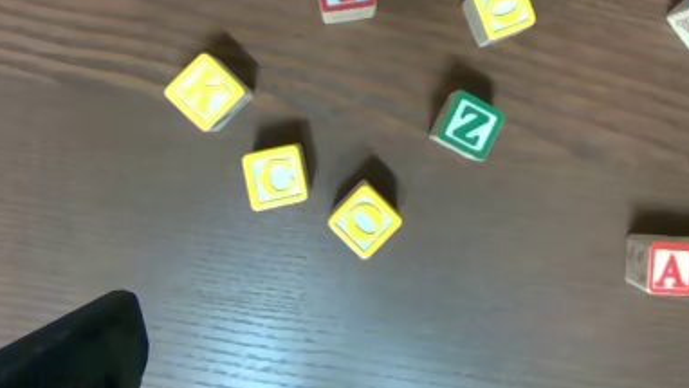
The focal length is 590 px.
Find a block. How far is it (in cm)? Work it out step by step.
Location: (208, 92)
Opposite edges: (184, 69), (231, 117)
Span in the image = sqrt((231 - 184)^2 + (117 - 69)^2) = 67 px
Actual span ≈ 3.4 cm
Distance from the camera = focal length * actual span / span in the image = 590 * 3.4 / 67 = 29.9 cm
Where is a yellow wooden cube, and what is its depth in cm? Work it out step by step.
Location: (363, 221)
Opposite edges: (344, 241), (385, 200)
Span in the image = sqrt((385 - 344)^2 + (241 - 200)^2) = 58 px
Actual span ≈ 3.1 cm
Distance from the camera = focal length * actual span / span in the image = 590 * 3.1 / 58 = 31.5 cm
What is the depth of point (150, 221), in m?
0.328
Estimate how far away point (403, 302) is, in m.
0.346
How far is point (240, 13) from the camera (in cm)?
33.7
